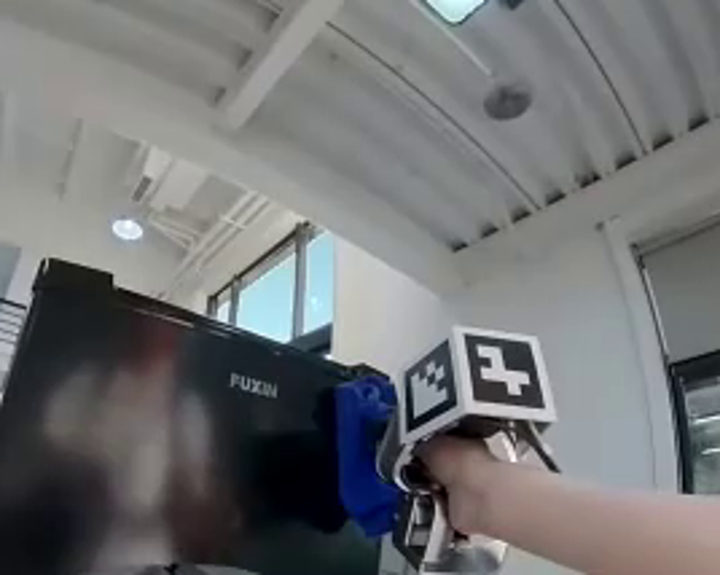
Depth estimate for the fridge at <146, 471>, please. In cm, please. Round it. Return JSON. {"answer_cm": 25}
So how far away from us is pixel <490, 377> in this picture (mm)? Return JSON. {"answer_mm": 273}
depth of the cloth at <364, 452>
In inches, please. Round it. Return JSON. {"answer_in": 15}
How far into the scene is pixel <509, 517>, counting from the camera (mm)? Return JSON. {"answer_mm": 253}
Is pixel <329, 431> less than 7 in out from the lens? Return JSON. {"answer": false}
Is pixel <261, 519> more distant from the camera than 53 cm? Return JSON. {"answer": false}
